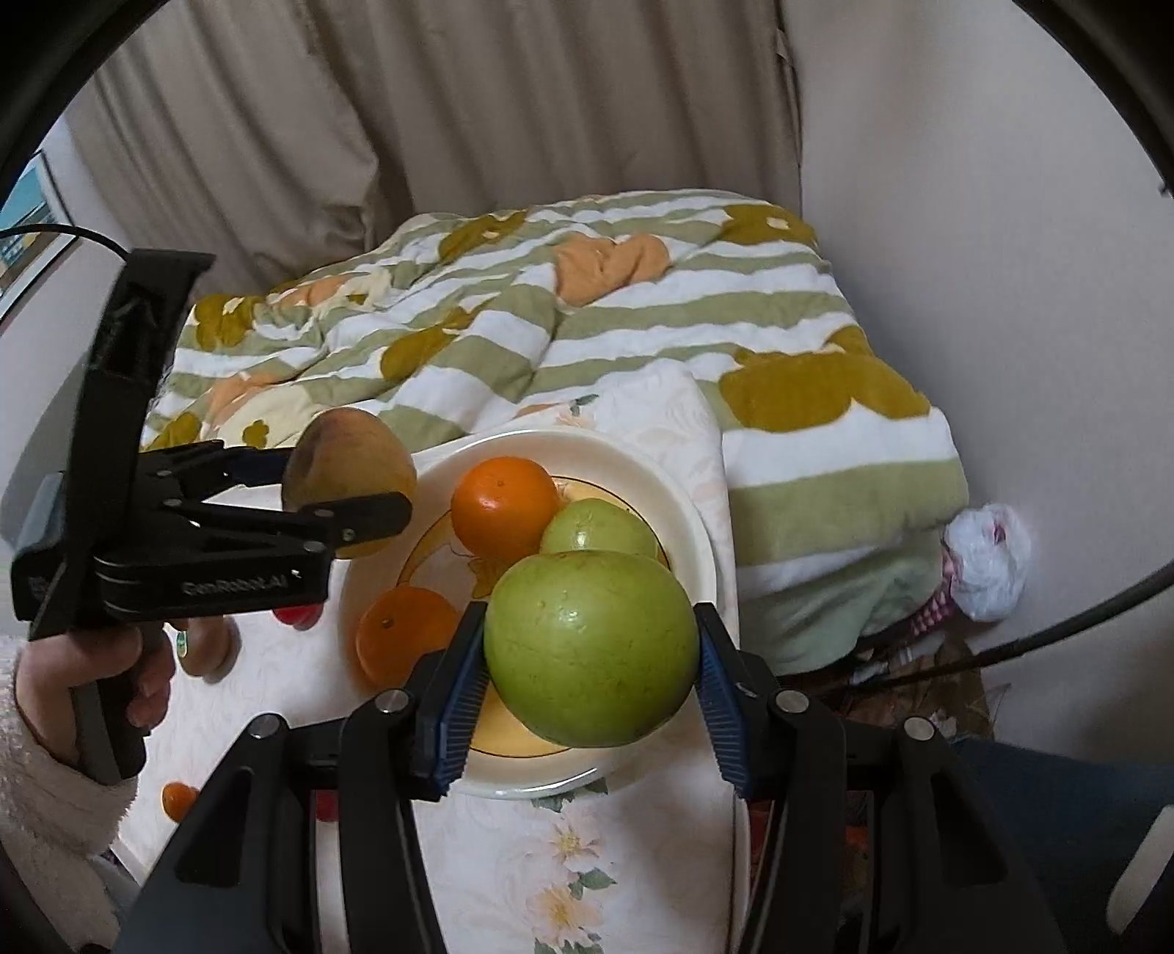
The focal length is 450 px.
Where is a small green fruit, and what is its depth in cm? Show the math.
Location: (599, 529)
Opposite edges: (549, 524), (654, 534)
Size in pixels = √((654 − 549)² + (534 − 524)²) = 105 px
True size ≈ 4.8 cm
Depth = focal length × true size / size in pixels = 450 × 4.8 / 105 = 20.6 cm
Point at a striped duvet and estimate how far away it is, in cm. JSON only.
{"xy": [558, 316], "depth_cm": 68.8}
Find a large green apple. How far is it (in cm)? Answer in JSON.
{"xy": [591, 646], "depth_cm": 8.6}
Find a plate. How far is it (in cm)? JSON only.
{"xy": [690, 514], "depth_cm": 21.2}
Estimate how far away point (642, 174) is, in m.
1.022
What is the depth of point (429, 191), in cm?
102.5
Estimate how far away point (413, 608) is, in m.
0.197
